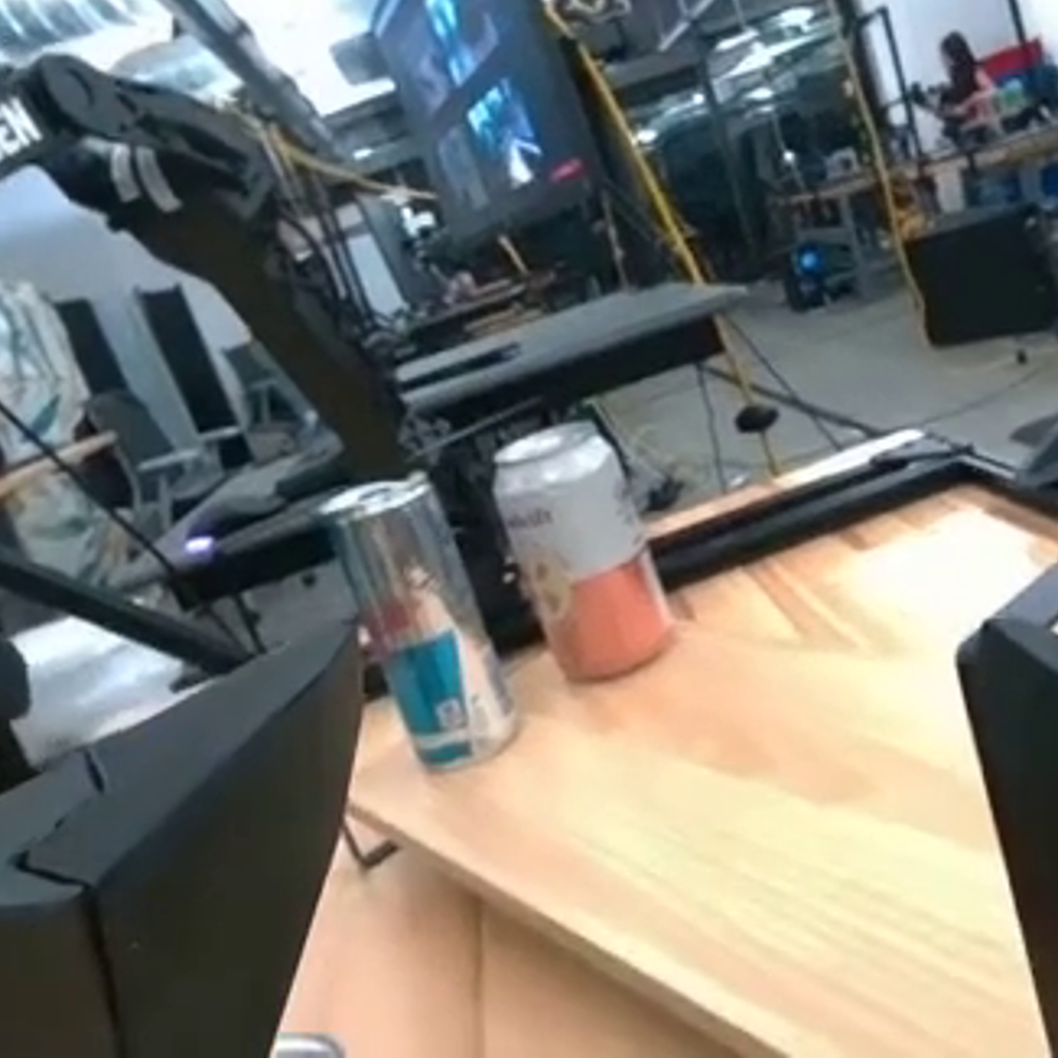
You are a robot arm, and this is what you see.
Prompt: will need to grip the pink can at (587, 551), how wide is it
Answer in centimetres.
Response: That'd be about 6.6cm.

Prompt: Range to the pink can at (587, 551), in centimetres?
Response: Around 52.4cm.

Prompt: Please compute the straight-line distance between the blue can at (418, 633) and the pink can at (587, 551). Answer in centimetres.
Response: Estimated: 9.5cm.

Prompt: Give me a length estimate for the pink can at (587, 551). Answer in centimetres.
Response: 13.1cm.

